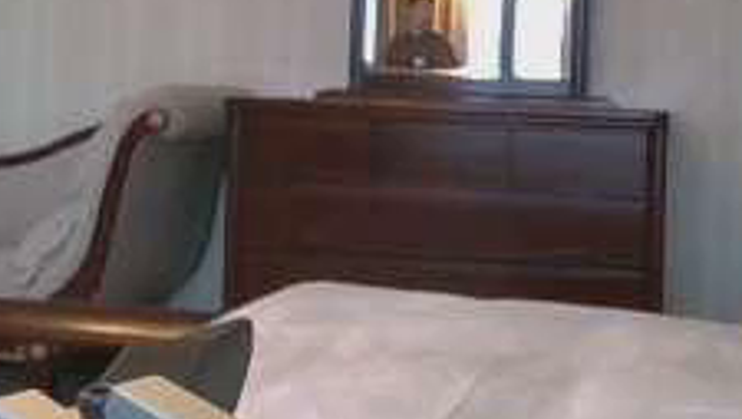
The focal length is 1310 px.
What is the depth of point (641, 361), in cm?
142.9
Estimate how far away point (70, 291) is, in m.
3.093
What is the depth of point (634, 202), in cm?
316.6
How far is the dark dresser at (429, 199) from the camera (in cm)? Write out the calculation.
True size ≈ 107.8 cm
Edges: (229, 198), (661, 202)
Size in pixels = √((661 − 229)² + (202 − 198)²) = 432 px
Depth = focal length × true size / size in pixels = 1310 × 107.8 / 432 = 326.9 cm
